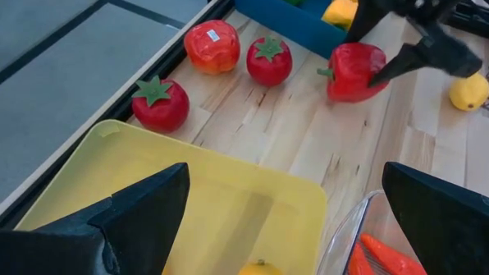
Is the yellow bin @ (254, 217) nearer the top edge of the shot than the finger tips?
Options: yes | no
no

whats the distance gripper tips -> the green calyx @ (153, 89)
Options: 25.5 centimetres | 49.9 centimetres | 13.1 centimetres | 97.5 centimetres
25.5 centimetres

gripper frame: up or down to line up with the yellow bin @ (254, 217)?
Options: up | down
down

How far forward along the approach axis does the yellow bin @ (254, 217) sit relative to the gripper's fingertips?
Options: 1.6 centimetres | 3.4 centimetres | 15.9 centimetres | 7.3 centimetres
15.9 centimetres

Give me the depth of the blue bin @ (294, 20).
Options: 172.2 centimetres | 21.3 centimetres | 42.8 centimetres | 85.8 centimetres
42.8 centimetres

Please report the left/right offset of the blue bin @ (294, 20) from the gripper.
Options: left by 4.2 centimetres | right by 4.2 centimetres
right by 4.2 centimetres

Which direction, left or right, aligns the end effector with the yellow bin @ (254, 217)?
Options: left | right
left

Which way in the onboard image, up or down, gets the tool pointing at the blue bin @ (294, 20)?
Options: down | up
up

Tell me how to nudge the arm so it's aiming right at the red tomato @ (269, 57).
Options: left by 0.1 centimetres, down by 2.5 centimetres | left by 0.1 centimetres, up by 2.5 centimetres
left by 0.1 centimetres, up by 2.5 centimetres

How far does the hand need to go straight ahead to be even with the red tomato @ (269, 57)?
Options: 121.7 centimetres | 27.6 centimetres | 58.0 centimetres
27.6 centimetres

